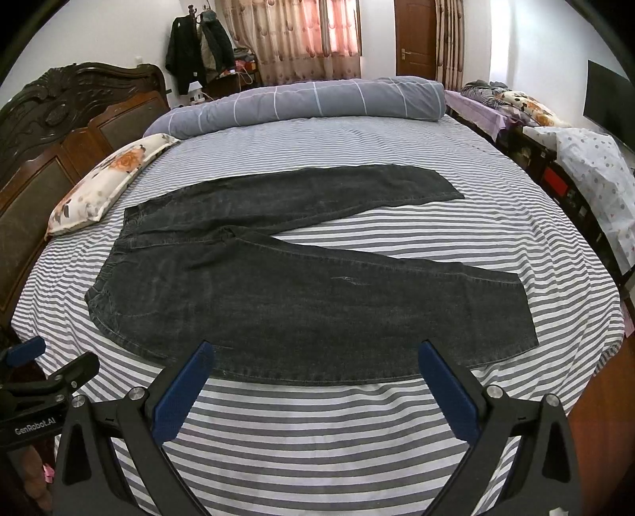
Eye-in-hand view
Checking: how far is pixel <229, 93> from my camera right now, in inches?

It's 78.5 in away.

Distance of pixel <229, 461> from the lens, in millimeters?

It's about 190 mm away.

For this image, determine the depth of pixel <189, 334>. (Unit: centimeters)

Estimated at 30.2 cm.

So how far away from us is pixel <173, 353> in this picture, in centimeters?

28.4 cm, roughly.

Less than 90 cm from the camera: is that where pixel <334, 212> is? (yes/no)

yes

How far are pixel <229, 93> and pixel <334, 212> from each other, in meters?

About 2.540 m, straight-line.

